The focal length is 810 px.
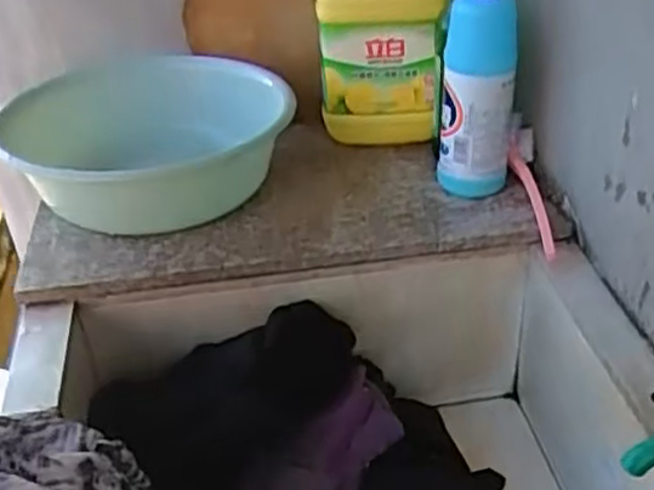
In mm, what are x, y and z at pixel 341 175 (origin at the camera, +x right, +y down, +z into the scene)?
(17, -78, 928)

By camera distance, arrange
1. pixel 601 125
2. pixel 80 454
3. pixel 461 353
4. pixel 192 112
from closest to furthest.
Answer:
pixel 80 454
pixel 601 125
pixel 461 353
pixel 192 112

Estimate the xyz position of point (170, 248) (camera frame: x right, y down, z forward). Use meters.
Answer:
(-0.150, 0.004, 0.800)

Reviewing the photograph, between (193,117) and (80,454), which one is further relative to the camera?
(193,117)

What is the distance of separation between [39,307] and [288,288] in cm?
22.5

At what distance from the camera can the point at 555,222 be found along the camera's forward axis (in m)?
0.823

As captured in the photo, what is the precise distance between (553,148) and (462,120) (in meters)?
0.102

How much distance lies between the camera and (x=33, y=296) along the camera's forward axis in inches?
29.58

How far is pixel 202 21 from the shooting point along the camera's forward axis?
104.2 cm

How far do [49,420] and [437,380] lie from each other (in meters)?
0.456

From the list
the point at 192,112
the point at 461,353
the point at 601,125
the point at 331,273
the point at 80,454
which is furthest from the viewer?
the point at 192,112

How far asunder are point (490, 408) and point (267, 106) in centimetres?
42.6

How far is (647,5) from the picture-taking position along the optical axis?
633 millimetres

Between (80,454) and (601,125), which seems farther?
(601,125)

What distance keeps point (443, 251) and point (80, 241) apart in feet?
1.163

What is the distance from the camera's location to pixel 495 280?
32.57 inches

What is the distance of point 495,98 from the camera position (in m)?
0.802

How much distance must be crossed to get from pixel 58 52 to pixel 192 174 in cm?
50.4

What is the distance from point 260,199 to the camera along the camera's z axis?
0.870 m

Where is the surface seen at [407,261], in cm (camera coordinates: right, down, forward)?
(7.9, 1.6, 79.8)

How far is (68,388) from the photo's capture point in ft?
2.587

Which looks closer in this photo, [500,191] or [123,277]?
[123,277]

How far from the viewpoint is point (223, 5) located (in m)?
0.990
